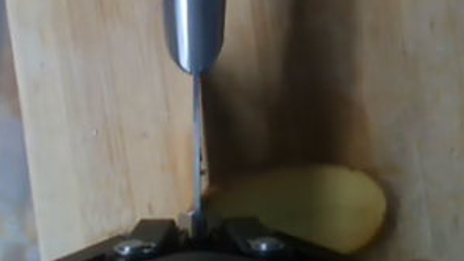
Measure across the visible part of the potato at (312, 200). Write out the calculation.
True size ≈ 6.0 cm
Edge pixels: (239, 179), (382, 221)
Size in the image = √((382 − 239)² + (221 − 179)²) = 149 px
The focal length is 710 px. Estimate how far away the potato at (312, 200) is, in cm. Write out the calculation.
Depth = focal length × true size / size in the image = 710 × 6.0 / 149 = 28.6 cm
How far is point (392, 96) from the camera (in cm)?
29.0
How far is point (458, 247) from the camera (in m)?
0.292
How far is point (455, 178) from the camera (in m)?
0.292
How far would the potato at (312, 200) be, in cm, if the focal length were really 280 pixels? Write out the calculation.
Depth = focal length × true size / size in the image = 280 × 6.0 / 149 = 11.3 cm
